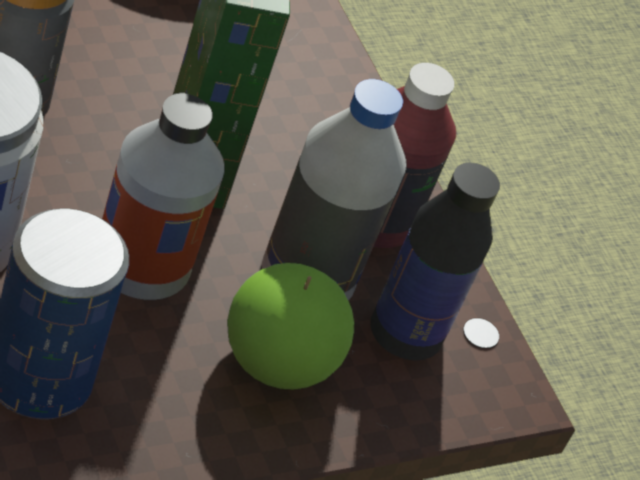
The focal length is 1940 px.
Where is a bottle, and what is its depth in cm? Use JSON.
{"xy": [437, 265], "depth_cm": 120.8}
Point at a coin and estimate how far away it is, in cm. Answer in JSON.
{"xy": [481, 333], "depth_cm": 130.3}
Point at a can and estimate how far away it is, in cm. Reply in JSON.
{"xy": [57, 310], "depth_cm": 108.5}
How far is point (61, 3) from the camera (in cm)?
124.7
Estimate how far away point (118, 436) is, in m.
1.169
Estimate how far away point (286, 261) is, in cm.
125.9
